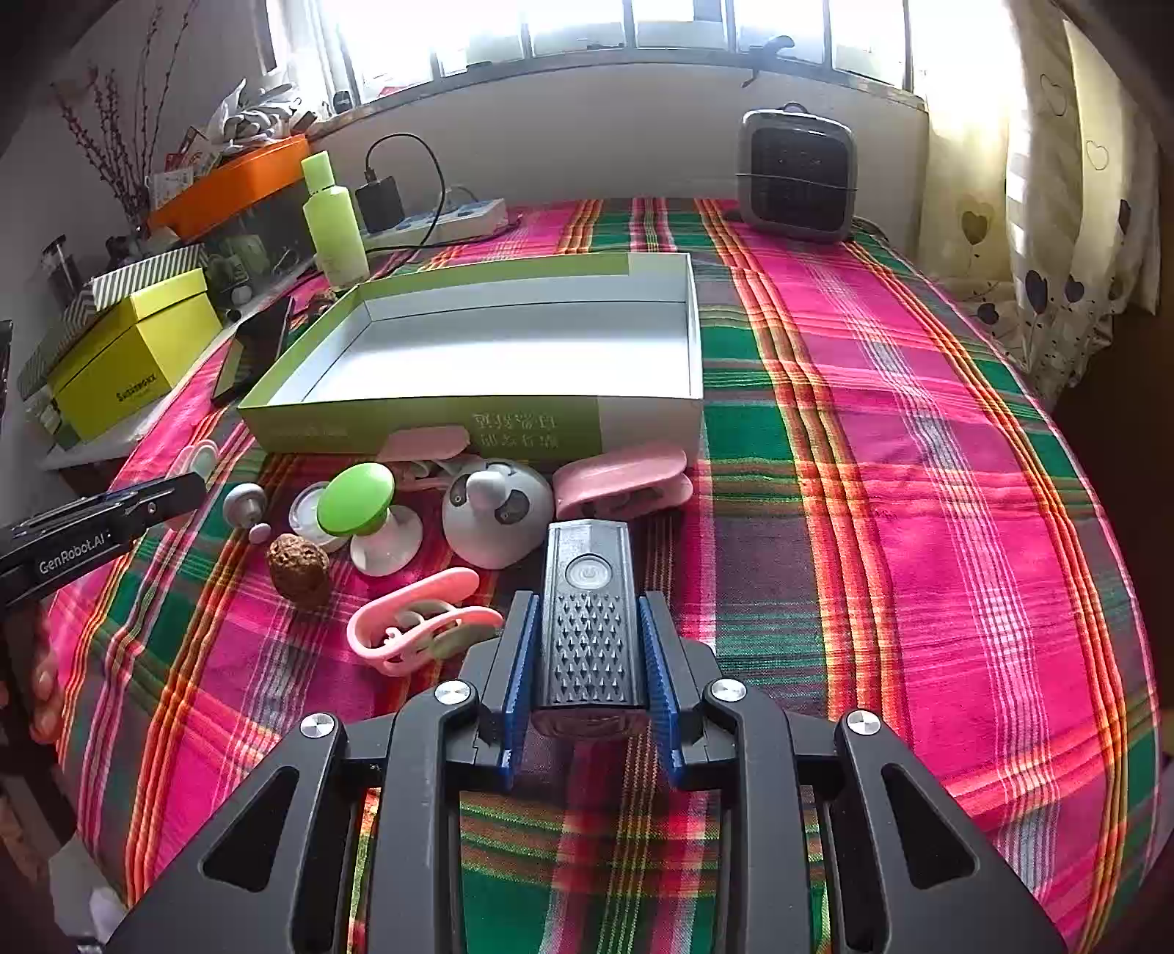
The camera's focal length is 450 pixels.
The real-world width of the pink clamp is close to 1.0 inches.
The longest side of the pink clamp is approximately 1.8 inches.
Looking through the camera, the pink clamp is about 5.8 inches away.
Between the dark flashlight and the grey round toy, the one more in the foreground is the dark flashlight.
